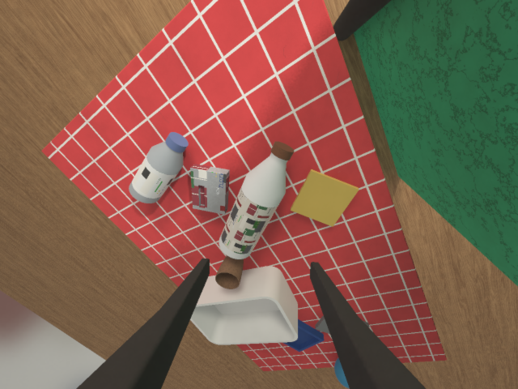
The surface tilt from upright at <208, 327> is 0°.
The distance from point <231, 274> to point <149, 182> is 23.6 cm.
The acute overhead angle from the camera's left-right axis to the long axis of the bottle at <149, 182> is 49°.
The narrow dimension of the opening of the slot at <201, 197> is 1.1 cm.
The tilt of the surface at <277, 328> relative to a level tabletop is 90°.
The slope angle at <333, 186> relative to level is 0°.
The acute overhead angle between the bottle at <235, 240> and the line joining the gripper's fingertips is 68°.
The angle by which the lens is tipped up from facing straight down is 30°.
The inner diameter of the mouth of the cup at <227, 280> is 4.5 cm.
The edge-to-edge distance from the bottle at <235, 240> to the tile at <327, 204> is 3.1 cm.
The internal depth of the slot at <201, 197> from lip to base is 0.7 cm.
